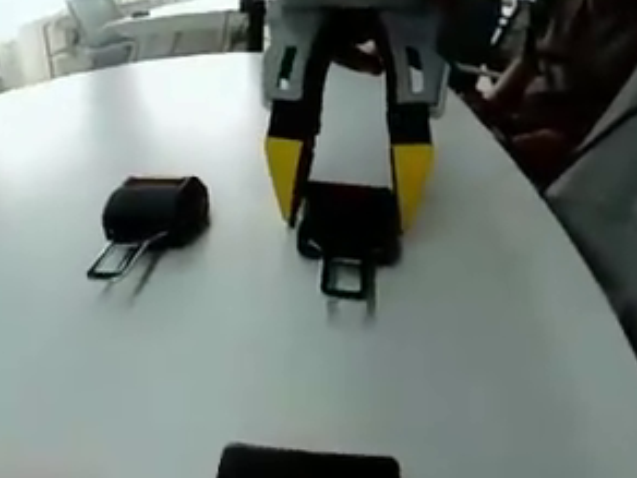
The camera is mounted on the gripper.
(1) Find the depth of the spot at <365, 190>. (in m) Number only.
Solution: 0.247
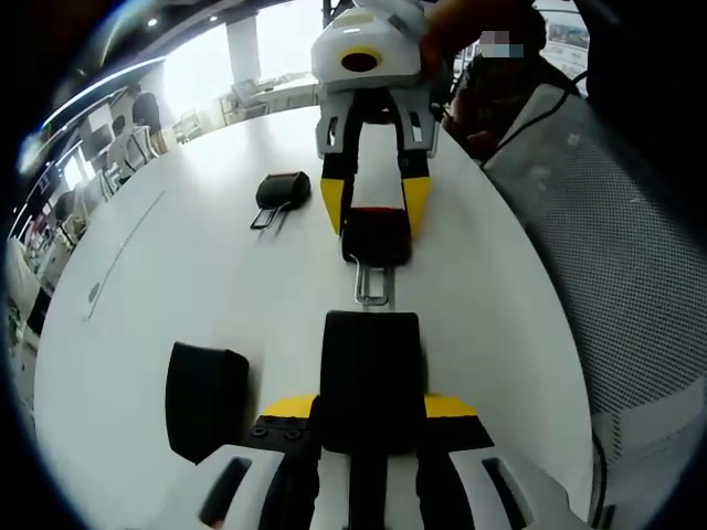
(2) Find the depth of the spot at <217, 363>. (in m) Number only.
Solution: 0.104
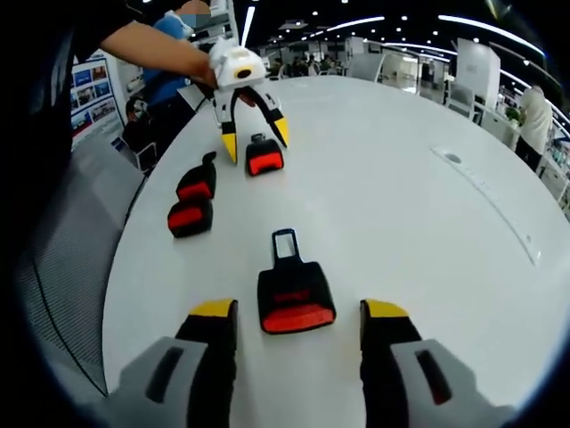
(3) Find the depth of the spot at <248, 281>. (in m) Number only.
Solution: 0.150
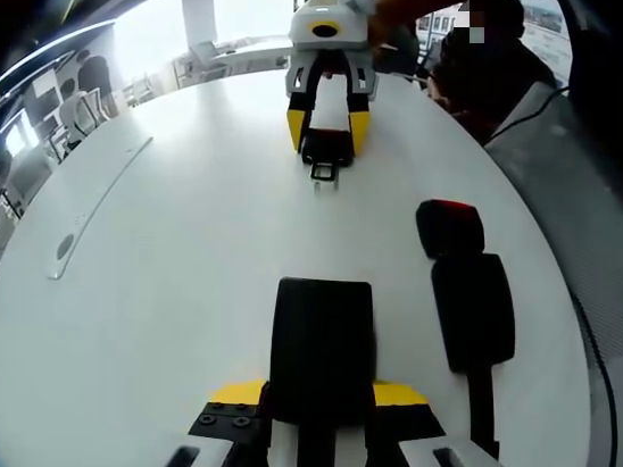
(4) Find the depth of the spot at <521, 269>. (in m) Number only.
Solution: 0.159
